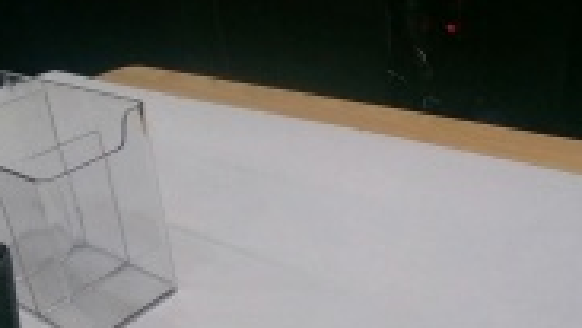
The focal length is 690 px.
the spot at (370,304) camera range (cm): 34
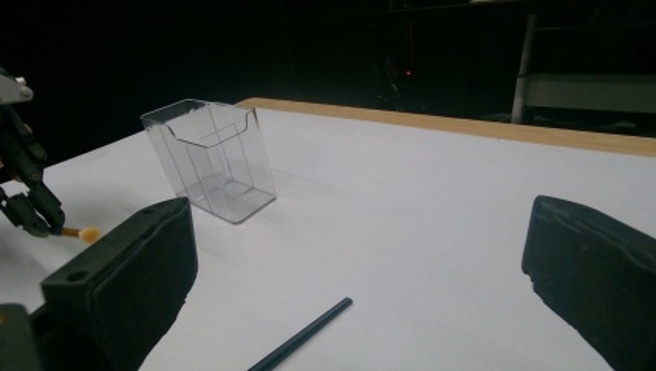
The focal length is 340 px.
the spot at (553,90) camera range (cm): 152
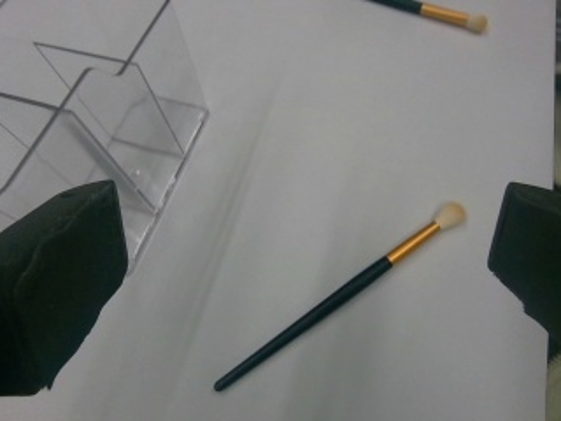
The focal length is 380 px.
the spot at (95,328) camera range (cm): 21
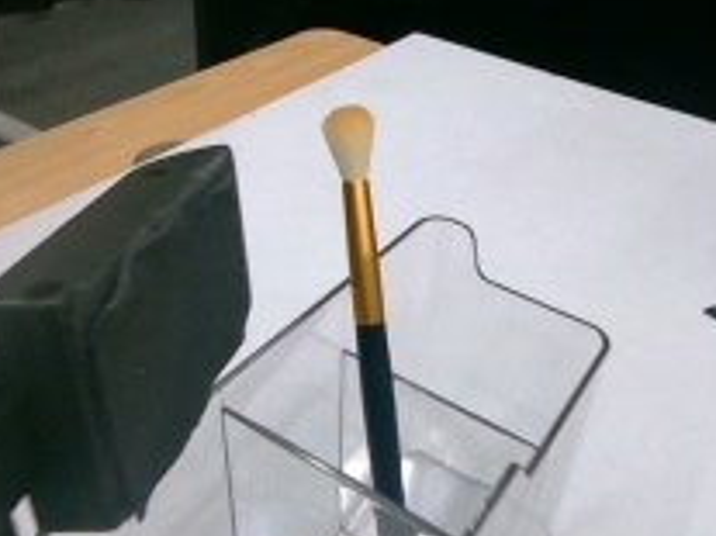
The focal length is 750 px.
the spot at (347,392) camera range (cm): 20
